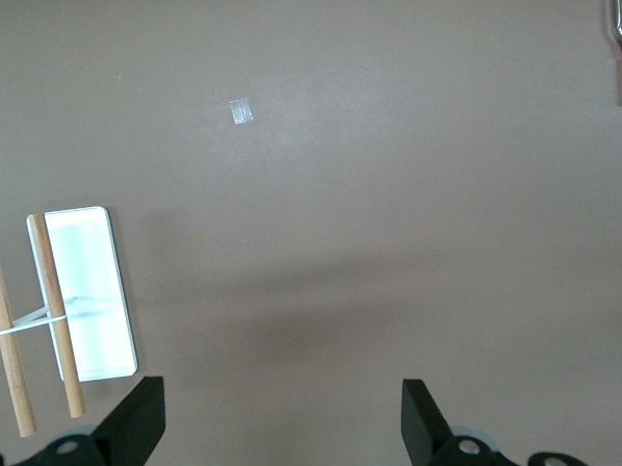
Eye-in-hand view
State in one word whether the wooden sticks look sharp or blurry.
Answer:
Sharp
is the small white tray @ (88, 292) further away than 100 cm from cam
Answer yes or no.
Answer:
no
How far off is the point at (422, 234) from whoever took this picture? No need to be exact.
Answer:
The depth is 55 cm.
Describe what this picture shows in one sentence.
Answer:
A white rectangular object and two wooden sticks joined by a white strip lie at the left of a mostly bare grey-brown surface, with a small clear piece near the top and black gripper parts along the bottom edge.
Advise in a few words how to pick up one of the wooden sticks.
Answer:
Grip it across its narrow width.
